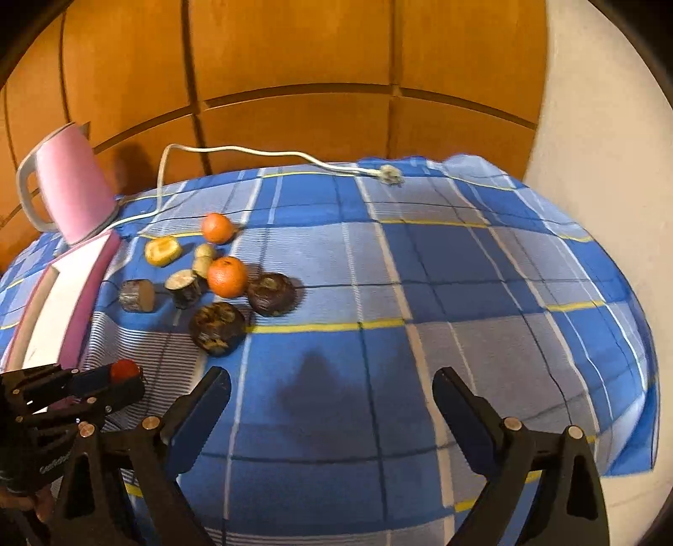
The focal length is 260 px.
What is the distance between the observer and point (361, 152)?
0.46 meters

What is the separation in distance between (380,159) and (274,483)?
526 mm

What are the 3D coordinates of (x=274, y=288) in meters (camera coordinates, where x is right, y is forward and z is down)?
(-0.048, 0.214, -0.004)

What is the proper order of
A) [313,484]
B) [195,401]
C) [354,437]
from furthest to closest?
[354,437] > [313,484] > [195,401]

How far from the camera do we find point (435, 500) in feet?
0.36

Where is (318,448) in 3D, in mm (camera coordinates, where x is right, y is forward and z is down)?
(-8, 139, 96)

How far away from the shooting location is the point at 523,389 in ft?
0.52

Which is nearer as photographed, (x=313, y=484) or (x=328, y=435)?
(x=313, y=484)

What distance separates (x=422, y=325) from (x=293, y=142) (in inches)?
16.59

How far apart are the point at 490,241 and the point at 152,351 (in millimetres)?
405

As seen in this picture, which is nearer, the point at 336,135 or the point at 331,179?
the point at 331,179

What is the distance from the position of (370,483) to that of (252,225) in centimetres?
30.5

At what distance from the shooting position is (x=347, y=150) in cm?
45.8

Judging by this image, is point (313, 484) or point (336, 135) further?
point (336, 135)

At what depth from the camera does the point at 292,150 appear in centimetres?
44.9

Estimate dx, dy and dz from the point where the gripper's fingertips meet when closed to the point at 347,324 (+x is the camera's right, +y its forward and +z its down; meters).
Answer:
(0.012, 0.083, -0.011)

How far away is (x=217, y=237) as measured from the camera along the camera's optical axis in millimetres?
278

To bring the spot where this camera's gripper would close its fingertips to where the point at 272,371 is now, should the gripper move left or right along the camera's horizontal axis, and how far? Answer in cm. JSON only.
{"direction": "left", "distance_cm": 4.5}

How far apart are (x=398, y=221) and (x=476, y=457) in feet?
0.97

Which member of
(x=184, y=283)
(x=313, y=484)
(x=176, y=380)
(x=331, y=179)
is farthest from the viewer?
(x=331, y=179)

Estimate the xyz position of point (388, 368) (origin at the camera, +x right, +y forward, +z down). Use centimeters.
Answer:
(4.3, 18.2, 5.6)

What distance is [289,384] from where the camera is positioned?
0.17 metres

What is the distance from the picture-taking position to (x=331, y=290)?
24.0cm

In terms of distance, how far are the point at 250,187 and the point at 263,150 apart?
0.12m

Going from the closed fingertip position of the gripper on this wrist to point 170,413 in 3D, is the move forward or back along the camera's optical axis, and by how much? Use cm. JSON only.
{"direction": "back", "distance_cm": 6.1}

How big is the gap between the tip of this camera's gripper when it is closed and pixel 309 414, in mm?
55

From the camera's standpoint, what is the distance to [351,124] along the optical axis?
41.7 cm
